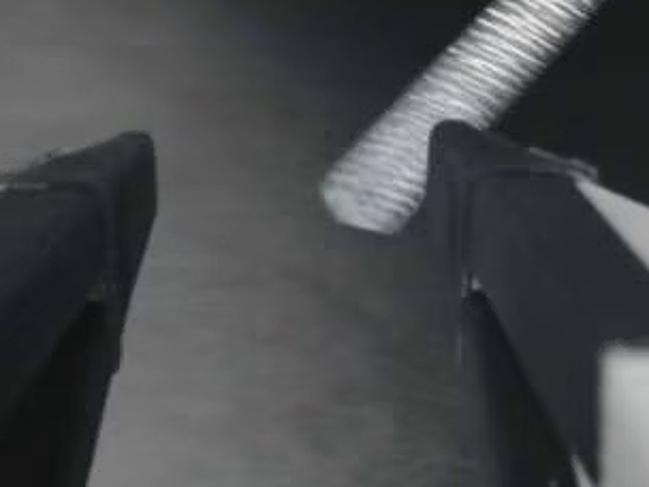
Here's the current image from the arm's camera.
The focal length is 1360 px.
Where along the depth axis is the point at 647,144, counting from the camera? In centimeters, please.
29.4 centimeters
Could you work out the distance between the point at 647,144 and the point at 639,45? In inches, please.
0.8 inches
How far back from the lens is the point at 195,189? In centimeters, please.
32.6 centimeters
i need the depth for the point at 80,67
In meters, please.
0.323 meters
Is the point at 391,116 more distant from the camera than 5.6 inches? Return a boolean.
True
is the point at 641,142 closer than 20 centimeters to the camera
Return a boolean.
False
